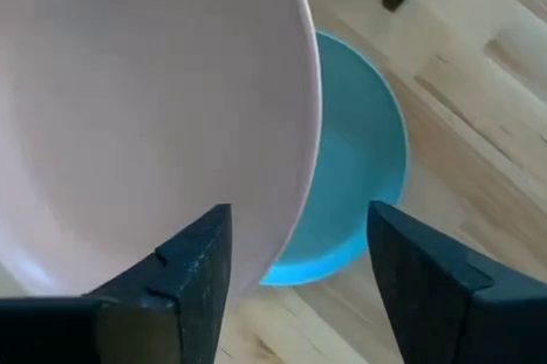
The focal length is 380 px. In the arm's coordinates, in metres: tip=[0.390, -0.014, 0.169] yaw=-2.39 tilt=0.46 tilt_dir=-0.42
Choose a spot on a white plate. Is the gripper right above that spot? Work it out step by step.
White plate: at (127, 89)
Going straight down, the gripper lands at: (305, 216)
Offset right in the picture: about -0.079 m
Offset up in the picture: about 0.049 m
Picture right, in the arm's axes = (cos(yaw), sin(yaw)) = (cos(-2.39), sin(-2.39)) = (-0.731, -0.683)
Picture up, in the arm's axes = (-sin(yaw), cos(yaw)) = (0.683, -0.731)
Move = offset right * picture right + offset up * picture up = -0.079 * (-0.731, -0.683) + 0.049 * (0.683, -0.731) = (0.091, 0.018) m
Target = tip + move = (0.390, -0.014) + (0.091, 0.018) = (0.481, 0.004) m
Distance to move = sqrt(0.091^2 + 0.018^2) = 0.093 m
Lined up (within 0.02 m)? 0.093 >= 0.02, so no
